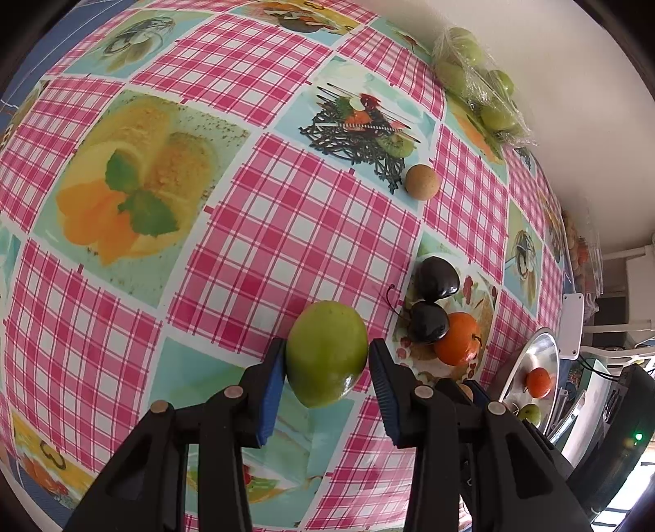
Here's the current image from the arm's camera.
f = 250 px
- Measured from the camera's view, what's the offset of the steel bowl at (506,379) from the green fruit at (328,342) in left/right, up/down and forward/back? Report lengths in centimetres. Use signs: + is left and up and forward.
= (-15.3, -5.8, +5.8)
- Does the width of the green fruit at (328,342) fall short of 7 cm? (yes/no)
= yes
